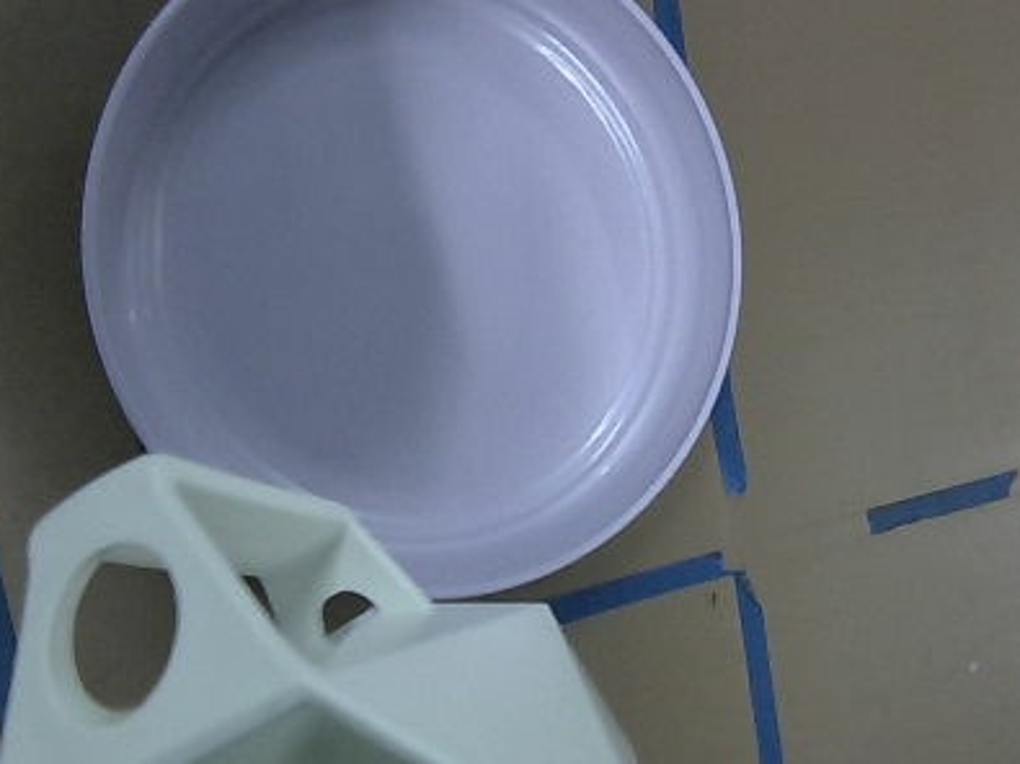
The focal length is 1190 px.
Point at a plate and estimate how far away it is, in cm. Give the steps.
Pixel: (414, 210)
Opposite edges: (120, 75), (718, 385)
Apparent size = √((718 − 120)² + (385 − 75)²) = 674 px
Physical size ≈ 19.0 cm
Distance from the camera = focal length × physical size / apparent size = 1190 × 19.0 / 674 = 33.5 cm
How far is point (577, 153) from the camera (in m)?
0.36
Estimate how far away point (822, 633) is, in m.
0.40
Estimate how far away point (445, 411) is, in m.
0.35
